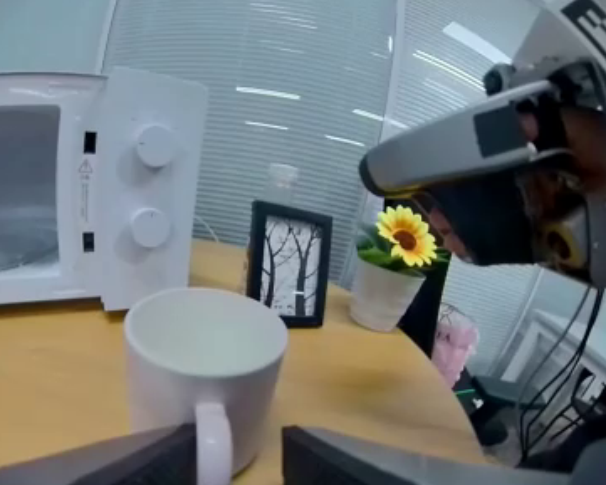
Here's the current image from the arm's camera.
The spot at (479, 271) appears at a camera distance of 106.2 centimetres.
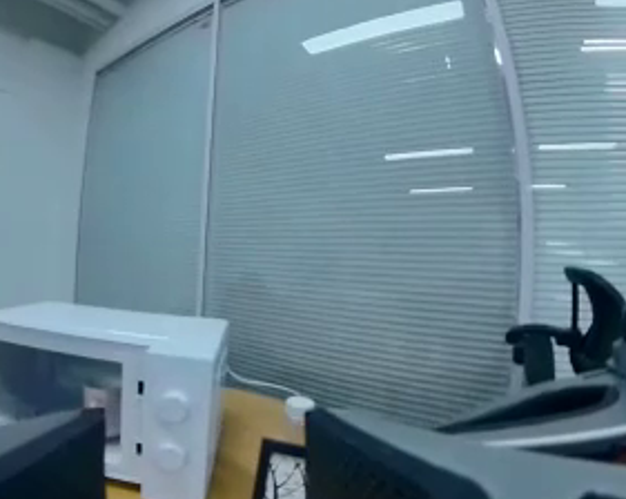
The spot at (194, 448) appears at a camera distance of 40.0 centimetres.
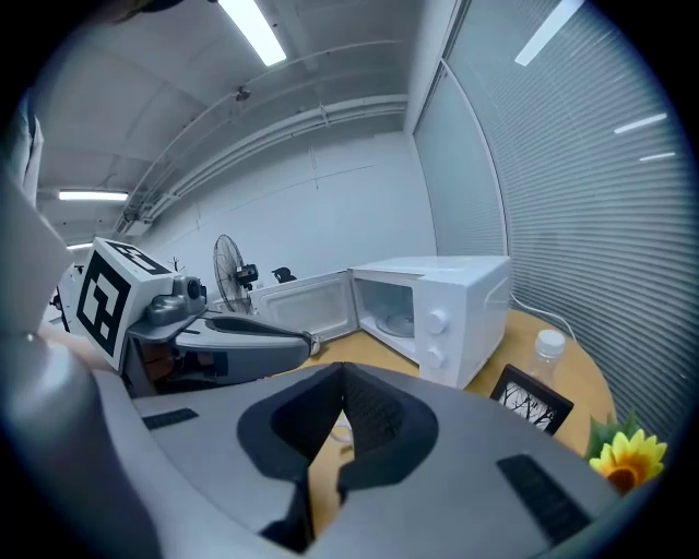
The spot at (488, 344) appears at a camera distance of 30.0 centimetres.
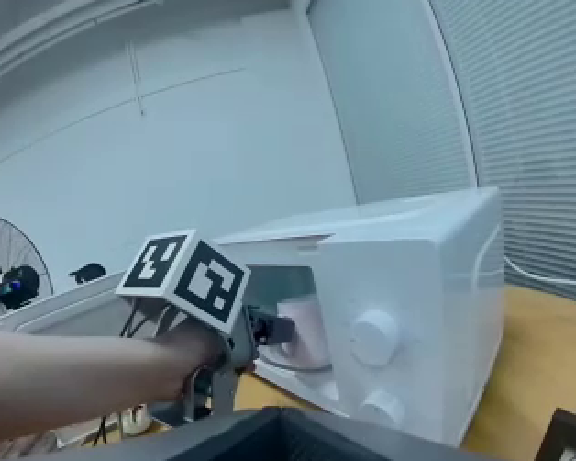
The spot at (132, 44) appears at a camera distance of 197.2 centimetres.
